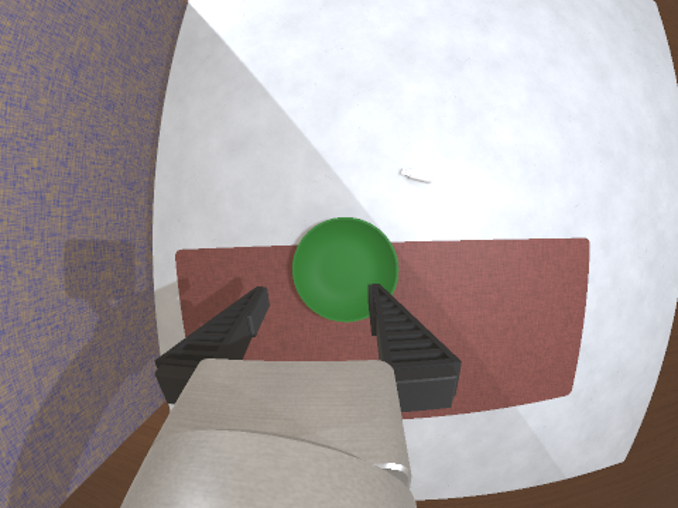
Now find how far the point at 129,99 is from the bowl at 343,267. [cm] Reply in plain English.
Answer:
61.2 centimeters
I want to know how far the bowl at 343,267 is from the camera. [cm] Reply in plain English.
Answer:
Maybe 44.7 centimeters.
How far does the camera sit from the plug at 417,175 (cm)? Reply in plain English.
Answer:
Maybe 42.1 centimeters.
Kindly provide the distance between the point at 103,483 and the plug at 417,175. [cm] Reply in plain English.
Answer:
~263.2 centimeters
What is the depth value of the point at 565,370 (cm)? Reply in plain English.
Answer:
44.2 centimeters, roughly.
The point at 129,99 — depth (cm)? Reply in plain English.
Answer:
57.4 centimeters, roughly.
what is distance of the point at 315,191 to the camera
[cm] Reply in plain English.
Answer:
Depth: 44.3 centimeters.
